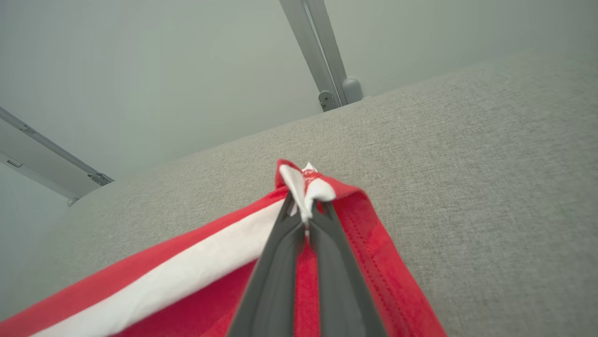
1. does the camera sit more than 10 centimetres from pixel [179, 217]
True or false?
True.
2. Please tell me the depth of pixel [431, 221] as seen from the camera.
Roughly 13.2 centimetres.
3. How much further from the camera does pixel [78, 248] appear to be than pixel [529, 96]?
Roughly 13.6 centimetres.
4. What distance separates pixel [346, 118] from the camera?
Roughly 22.8 centimetres.
